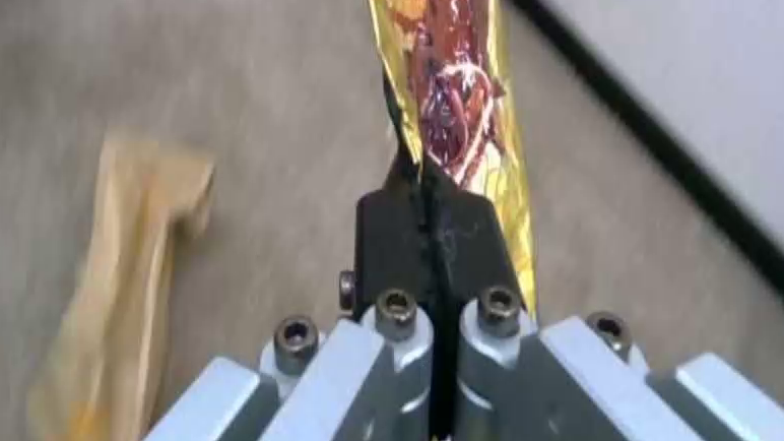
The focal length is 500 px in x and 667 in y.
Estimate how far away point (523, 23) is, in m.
0.91
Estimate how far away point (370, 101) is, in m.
0.59
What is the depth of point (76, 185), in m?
0.37
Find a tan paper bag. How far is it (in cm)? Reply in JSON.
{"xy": [93, 391], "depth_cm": 25.5}
